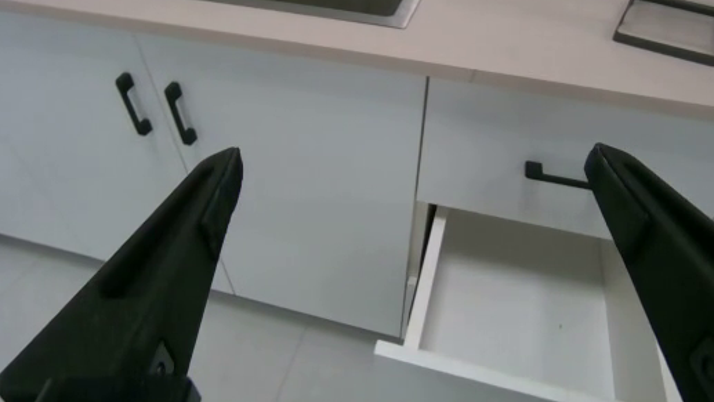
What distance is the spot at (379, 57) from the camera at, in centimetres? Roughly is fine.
50 cm

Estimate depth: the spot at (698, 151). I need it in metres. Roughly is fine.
0.48 m

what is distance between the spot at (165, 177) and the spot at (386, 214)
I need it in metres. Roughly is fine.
0.40 m

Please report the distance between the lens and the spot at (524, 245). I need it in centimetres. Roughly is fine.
82 cm

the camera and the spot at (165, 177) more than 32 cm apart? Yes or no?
yes

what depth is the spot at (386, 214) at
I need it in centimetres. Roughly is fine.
71 cm

